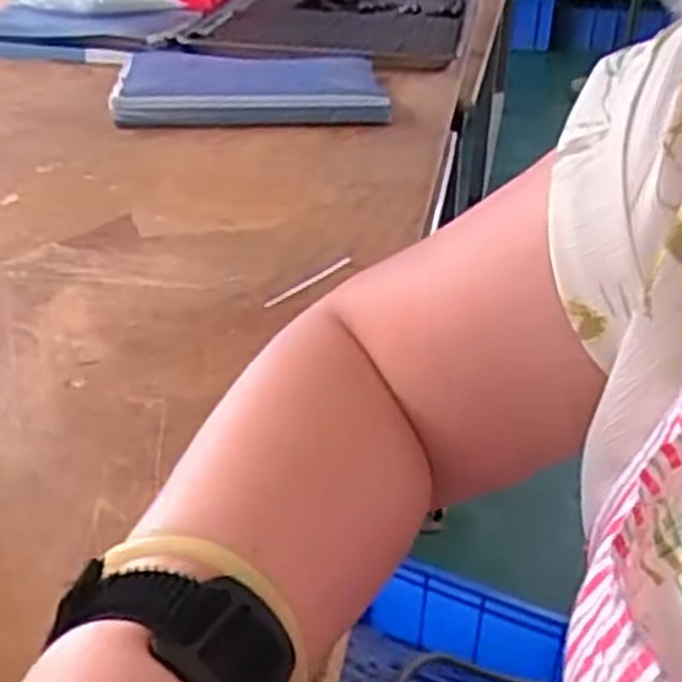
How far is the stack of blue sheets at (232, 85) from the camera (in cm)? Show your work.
Edges: (110, 97), (388, 93)
Real size ~ 33.6 cm
Size in pixels = sqrt((388 - 110)**2 + (97 - 93)**2) = 278 px
Focal length ~ 940 px
Distance from the camera = focal length * real size / size in pixels = 940 * 33.6 / 278 = 113.6 cm
